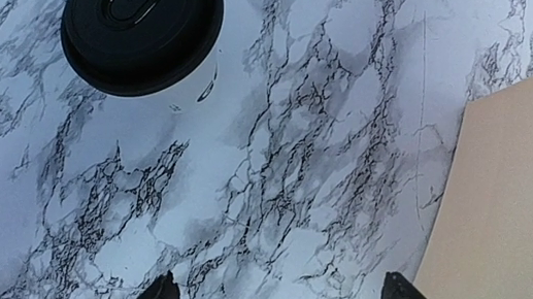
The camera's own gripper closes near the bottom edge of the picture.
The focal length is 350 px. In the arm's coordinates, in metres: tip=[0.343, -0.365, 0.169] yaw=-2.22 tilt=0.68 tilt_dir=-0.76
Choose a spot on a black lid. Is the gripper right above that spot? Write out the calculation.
Black lid: pixel (144, 8)
Spot straight below the gripper: (263, 237)
Gap right in the picture ≈ -0.058 m
Gap up in the picture ≈ 0.114 m
Picture right, in the arm's axes = (cos(yaw), sin(yaw)) = (cos(-2.22), sin(-2.22)) = (-0.605, -0.797)
Picture up, in the arm's axes = (-sin(yaw), cos(yaw)) = (0.797, -0.605)
Move = gap right × picture right + gap up × picture up = -0.058 × (-0.605, -0.797) + 0.114 × (0.797, -0.605) = (0.126, -0.023) m
New position = tip + move = (0.343, -0.365) + (0.126, -0.023) = (0.469, -0.388) m
Distance to move = √(0.126² + (-0.023)²) = 0.128 m
Lined up (within 0.02 m)? 0.128 ≥ 0.02, so no
